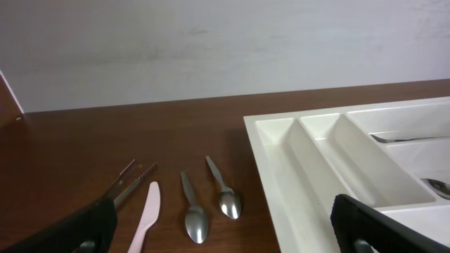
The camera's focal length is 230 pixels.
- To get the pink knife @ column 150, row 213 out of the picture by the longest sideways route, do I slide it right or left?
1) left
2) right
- 2
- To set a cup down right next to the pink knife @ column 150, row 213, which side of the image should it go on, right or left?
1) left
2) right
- 1
